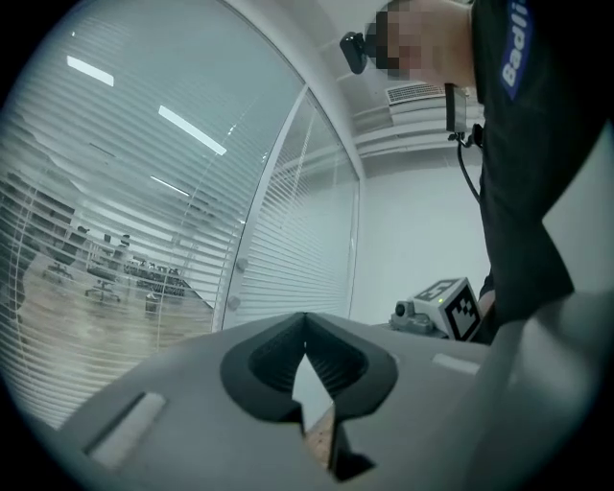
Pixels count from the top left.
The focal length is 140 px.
[INFO] the point at column 333, row 374 or the point at column 200, row 211 nearer camera: The point at column 333, row 374
[INFO] depth of the point at column 246, row 186: 14.4 in
[INFO] line length the point at column 351, row 255 to the point at column 246, row 186: 30.3 in
